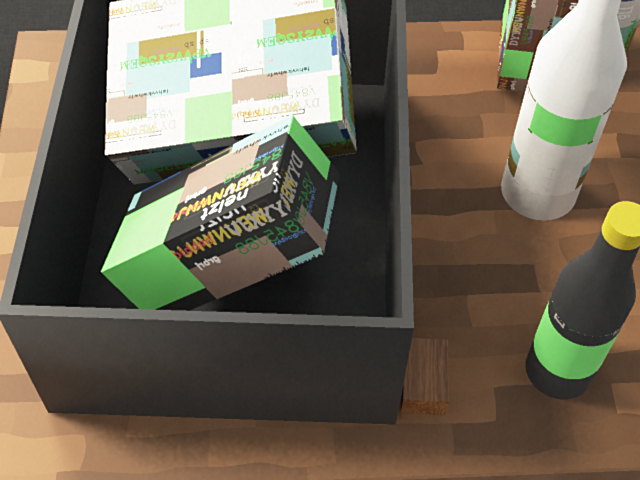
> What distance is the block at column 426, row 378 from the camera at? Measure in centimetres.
84.1 centimetres
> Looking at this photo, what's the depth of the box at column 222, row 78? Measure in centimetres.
82.8 centimetres
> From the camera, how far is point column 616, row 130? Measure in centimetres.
103.6 centimetres
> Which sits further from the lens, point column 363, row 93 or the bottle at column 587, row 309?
point column 363, row 93
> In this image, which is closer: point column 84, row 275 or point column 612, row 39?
point column 612, row 39
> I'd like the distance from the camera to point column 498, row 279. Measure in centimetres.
93.1 centimetres
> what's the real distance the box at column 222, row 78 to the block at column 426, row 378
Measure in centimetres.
30.8 centimetres
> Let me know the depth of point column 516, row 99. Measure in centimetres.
105.9 centimetres
